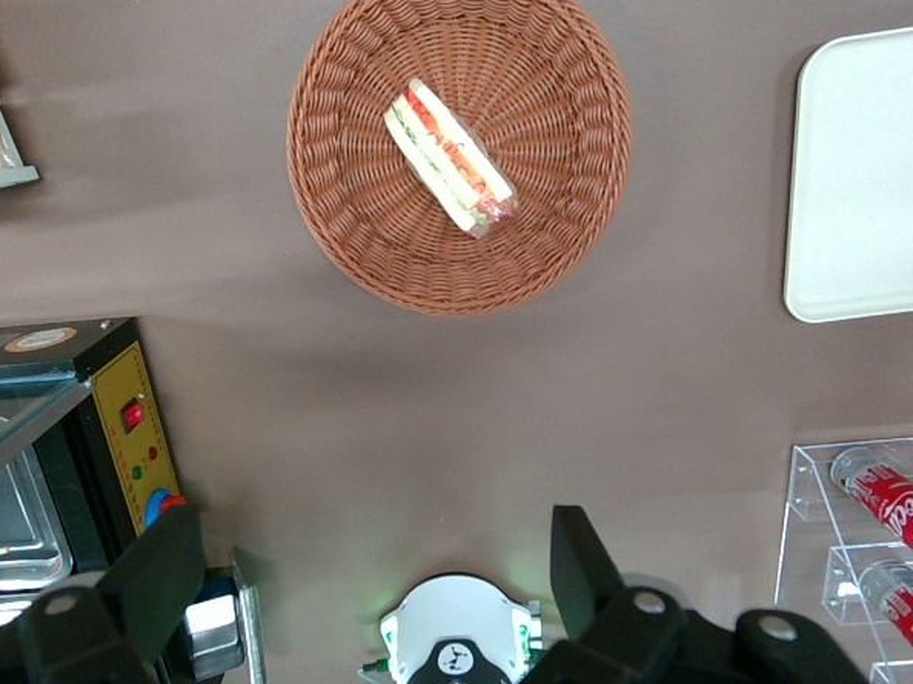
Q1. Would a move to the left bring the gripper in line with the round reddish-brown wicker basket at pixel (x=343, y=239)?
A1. yes

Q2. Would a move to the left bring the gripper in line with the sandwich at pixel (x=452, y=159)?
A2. no

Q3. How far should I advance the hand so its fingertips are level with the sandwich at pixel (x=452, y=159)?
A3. 0.329 m from the fingertips.

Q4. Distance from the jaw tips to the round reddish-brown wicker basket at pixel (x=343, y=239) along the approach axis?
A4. 0.401 m from the fingertips.

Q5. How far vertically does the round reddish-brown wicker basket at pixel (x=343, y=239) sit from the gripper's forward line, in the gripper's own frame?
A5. It's 0.064 m up.

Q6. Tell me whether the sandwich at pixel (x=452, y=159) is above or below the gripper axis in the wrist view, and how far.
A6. Just 0.128 m up.

